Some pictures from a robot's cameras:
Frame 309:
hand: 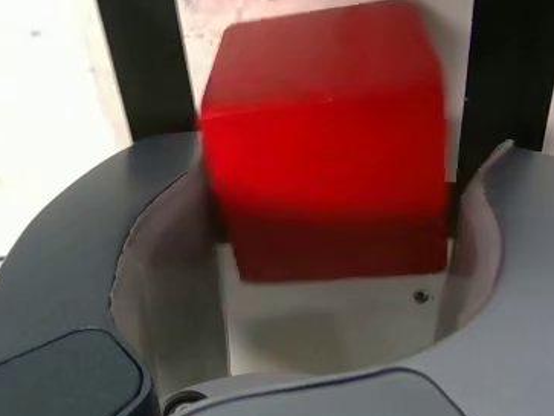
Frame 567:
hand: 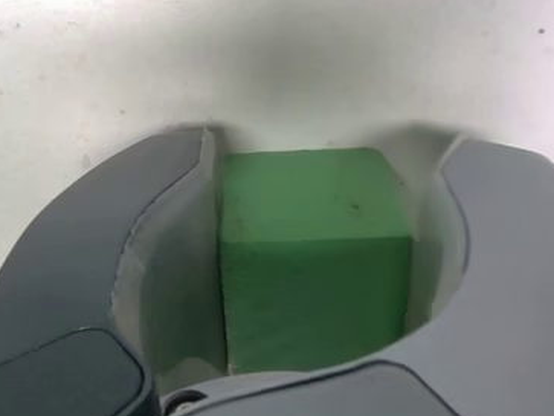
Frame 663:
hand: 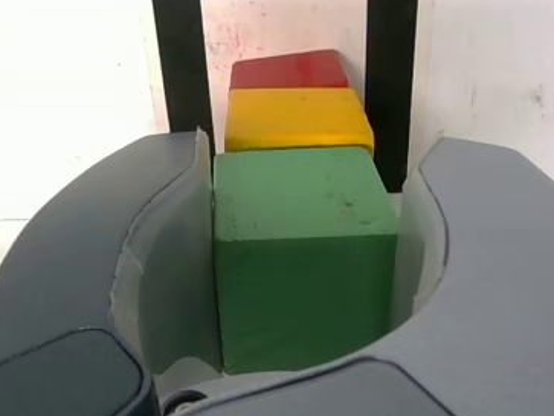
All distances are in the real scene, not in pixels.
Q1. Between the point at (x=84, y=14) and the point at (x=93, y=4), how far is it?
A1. 0.6 centimetres

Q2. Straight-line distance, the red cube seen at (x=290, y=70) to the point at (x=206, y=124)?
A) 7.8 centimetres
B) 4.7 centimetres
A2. B

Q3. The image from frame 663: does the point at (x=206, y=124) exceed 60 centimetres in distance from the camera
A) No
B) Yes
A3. A

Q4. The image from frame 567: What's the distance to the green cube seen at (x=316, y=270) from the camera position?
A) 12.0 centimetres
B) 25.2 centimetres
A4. A

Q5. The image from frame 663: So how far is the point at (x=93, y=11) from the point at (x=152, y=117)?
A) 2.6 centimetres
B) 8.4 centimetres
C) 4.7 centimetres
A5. C

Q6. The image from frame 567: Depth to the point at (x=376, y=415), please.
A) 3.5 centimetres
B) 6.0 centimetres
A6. B

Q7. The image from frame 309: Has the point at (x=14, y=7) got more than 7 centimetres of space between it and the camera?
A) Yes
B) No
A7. A

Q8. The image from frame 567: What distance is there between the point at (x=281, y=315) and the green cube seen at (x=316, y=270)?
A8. 1.3 centimetres

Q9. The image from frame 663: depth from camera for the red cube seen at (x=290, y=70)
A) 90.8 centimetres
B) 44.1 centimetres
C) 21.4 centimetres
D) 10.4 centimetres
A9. C

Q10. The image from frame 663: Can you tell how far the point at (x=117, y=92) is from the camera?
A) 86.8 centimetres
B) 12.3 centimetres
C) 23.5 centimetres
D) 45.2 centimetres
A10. C

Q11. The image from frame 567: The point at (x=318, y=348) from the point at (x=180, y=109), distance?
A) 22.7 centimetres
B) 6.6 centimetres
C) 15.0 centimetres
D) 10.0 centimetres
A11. B

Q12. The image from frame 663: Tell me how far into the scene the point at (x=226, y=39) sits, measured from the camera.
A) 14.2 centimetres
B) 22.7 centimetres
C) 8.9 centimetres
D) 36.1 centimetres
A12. B

